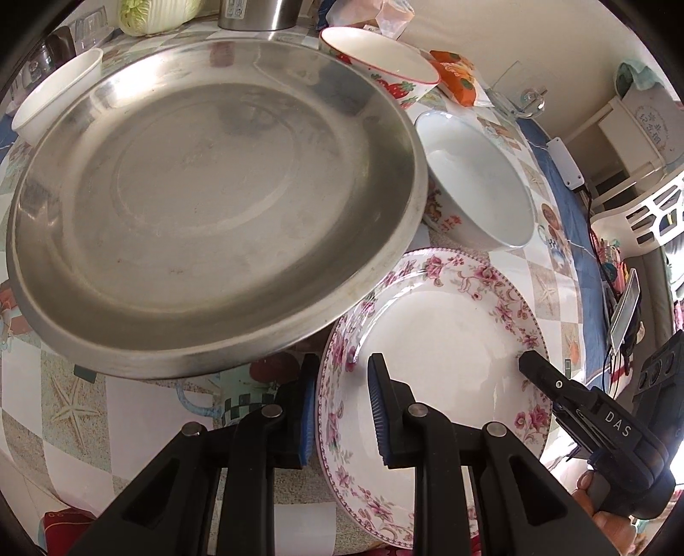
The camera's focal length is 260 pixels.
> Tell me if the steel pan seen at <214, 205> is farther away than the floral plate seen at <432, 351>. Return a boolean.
False
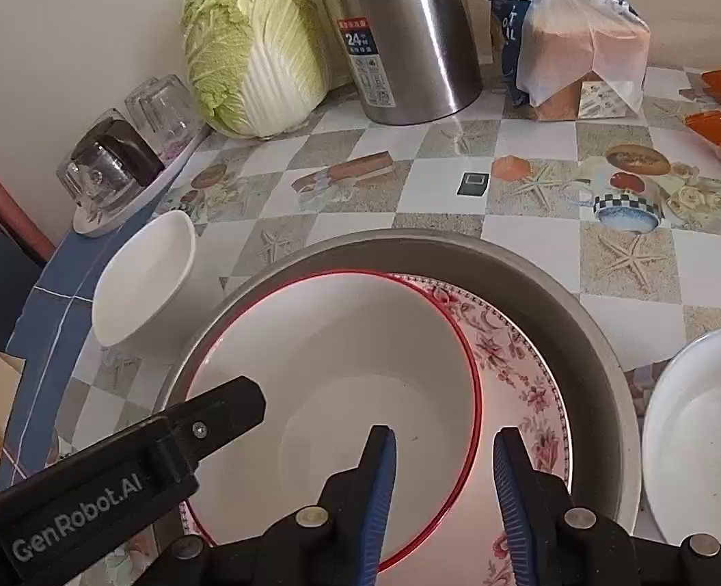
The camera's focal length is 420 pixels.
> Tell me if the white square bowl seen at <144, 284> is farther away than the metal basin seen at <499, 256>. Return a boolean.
True
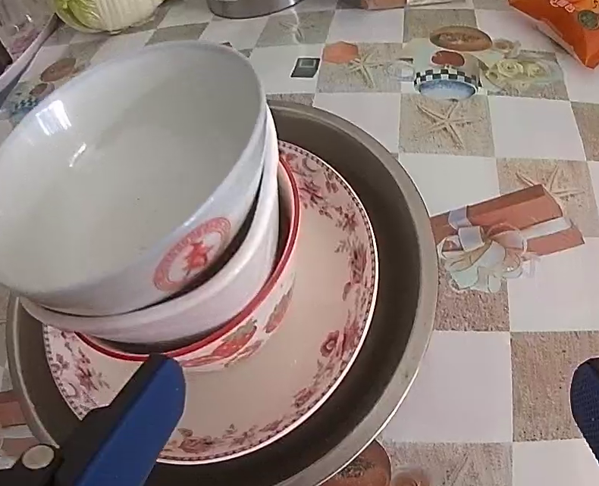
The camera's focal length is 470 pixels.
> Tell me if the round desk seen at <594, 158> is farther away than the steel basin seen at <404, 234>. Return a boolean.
True
